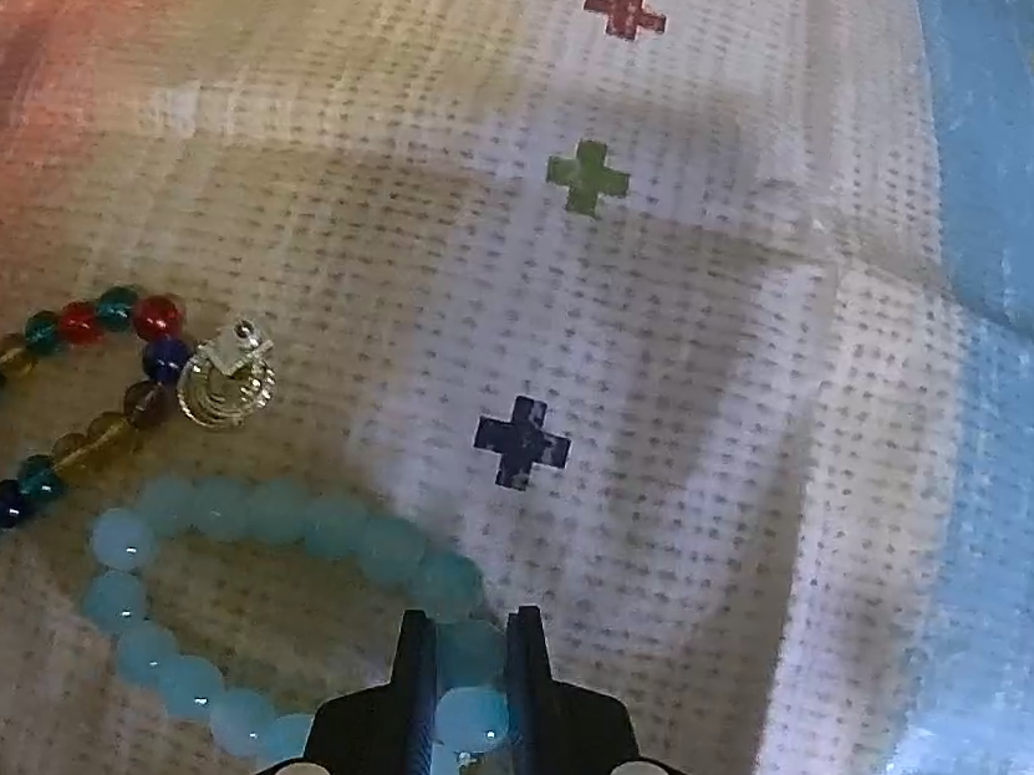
estimated depth of the gold charm: 13.9 centimeters
the gold charm width estimate: 2.1 centimeters
